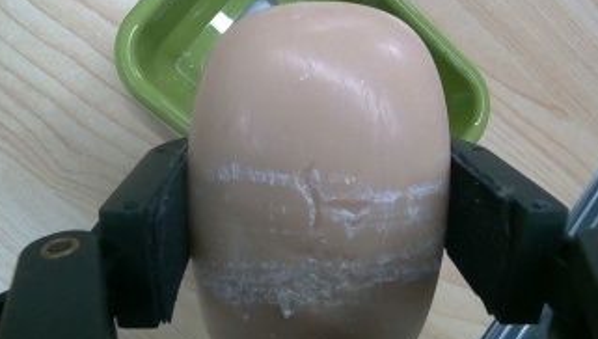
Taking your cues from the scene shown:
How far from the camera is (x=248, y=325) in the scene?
0.082 m

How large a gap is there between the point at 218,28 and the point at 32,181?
9.9cm

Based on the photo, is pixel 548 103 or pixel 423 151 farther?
pixel 548 103

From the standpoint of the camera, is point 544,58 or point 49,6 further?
point 544,58

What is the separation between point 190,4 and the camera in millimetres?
155

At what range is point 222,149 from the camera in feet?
0.253

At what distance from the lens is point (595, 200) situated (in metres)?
1.044

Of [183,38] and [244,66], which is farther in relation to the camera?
[183,38]

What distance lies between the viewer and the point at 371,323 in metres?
0.081

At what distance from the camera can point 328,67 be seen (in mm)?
74

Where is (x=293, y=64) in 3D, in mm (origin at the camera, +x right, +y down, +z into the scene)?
(-1, -19, 74)

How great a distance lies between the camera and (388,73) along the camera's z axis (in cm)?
7.6

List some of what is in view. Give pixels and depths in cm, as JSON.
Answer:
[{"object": "green soap dish", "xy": [153, 34], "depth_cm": 14.5}]

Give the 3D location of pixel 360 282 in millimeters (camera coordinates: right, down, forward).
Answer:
(12, 21, 78)

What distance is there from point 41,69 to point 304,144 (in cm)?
14.2

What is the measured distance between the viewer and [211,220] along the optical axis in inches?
3.20

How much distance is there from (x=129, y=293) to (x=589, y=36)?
0.797ft

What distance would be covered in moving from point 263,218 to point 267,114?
0.019 meters
